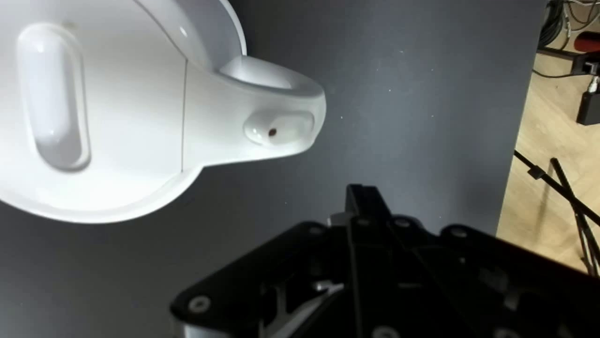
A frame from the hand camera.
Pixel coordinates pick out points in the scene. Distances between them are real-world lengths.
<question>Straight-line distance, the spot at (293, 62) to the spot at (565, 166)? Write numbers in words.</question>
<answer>one hundred forty-two centimetres</answer>
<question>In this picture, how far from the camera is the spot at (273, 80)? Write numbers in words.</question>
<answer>twenty-four centimetres</answer>
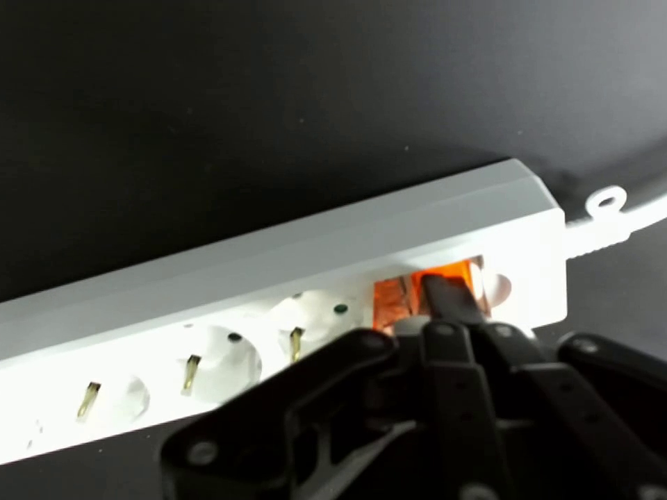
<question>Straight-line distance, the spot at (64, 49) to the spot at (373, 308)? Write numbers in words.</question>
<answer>thirteen centimetres</answer>
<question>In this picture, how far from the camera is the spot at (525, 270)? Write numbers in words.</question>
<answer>seventeen centimetres</answer>
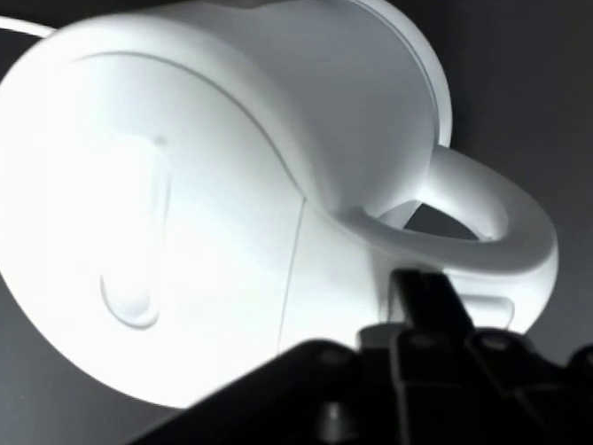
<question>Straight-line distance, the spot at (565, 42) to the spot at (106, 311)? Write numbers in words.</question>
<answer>twenty-three centimetres</answer>
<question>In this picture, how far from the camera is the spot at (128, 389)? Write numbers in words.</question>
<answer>twenty-two centimetres</answer>
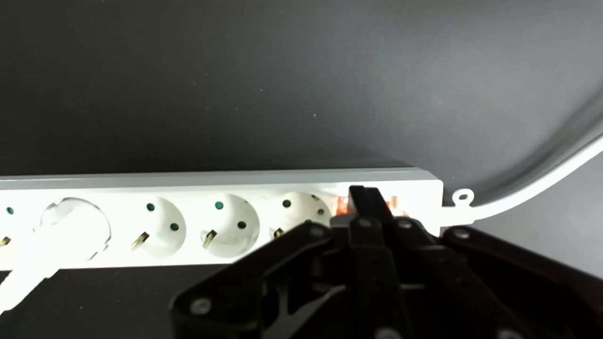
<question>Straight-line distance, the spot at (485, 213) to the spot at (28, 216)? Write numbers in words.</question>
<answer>thirty centimetres</answer>
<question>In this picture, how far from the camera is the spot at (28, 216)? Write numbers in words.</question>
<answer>twenty centimetres</answer>
